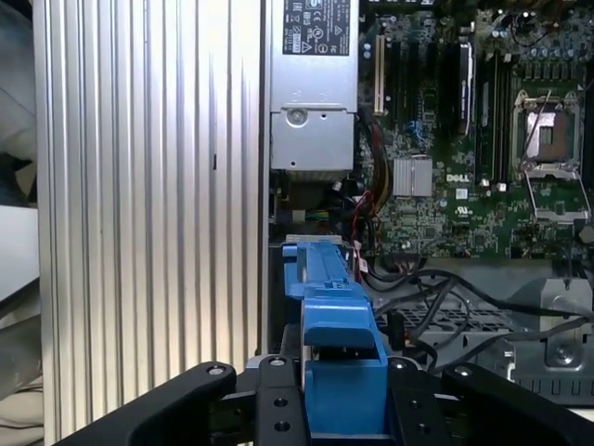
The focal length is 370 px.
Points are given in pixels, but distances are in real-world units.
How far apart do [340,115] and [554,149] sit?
0.30 metres

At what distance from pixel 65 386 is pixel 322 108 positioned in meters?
0.46

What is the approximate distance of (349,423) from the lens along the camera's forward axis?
10.5 centimetres

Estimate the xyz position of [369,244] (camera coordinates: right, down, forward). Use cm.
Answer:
(7.7, 1.8, 38.4)

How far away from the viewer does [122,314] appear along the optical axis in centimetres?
44.9

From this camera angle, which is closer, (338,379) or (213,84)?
(338,379)

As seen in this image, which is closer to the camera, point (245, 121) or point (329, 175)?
point (329, 175)

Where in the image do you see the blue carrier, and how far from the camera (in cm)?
(340, 367), 10.7 cm

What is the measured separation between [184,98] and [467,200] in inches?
14.01

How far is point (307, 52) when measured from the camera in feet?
0.90

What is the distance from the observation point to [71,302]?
44.9cm

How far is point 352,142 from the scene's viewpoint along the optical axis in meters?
0.28

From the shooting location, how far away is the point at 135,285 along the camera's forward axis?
1.471ft

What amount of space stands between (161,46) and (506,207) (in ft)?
1.48

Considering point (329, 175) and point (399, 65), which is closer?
point (329, 175)

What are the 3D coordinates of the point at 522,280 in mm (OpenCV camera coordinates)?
(272, 63, 438)

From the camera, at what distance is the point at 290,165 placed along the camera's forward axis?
28.0cm

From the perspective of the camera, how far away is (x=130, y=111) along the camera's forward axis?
44.3 cm
